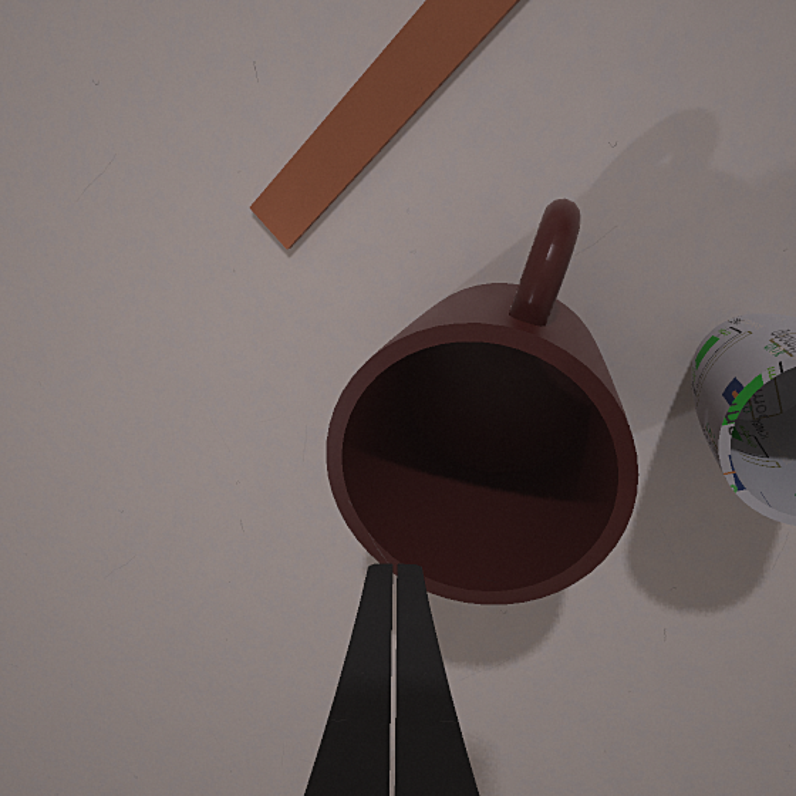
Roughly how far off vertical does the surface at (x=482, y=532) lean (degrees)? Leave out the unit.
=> 2
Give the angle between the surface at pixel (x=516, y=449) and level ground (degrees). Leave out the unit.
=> 0
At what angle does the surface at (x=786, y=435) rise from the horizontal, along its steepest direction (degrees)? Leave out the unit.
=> 82
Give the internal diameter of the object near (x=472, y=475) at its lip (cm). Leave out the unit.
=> 7.2
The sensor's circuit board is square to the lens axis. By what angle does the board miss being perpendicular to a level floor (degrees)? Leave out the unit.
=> 66
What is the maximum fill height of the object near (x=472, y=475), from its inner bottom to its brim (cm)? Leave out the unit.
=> 6.9
